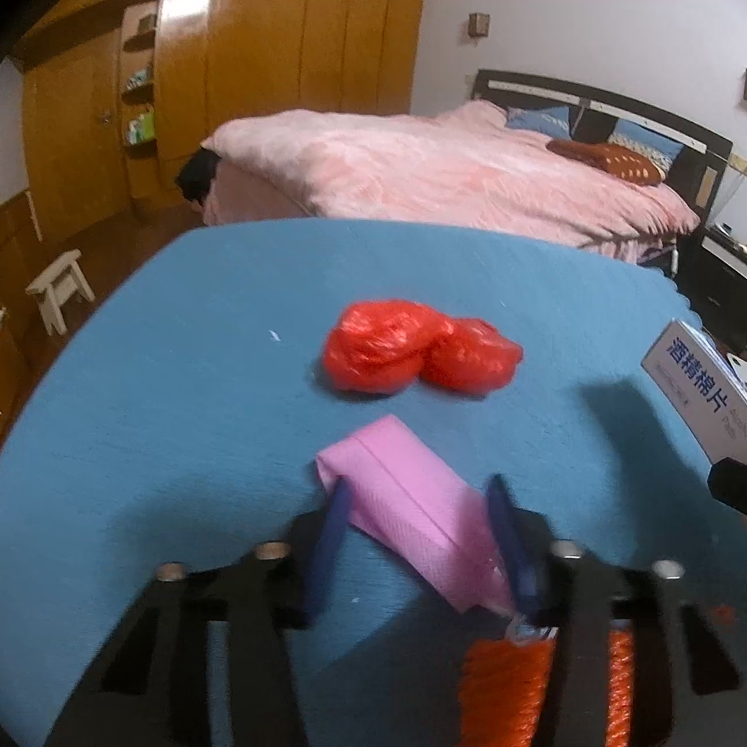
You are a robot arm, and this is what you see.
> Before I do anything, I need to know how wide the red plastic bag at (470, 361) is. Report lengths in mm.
40 mm
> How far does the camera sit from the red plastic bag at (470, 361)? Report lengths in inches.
6.3 in
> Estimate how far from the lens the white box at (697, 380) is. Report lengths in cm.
12.1 cm
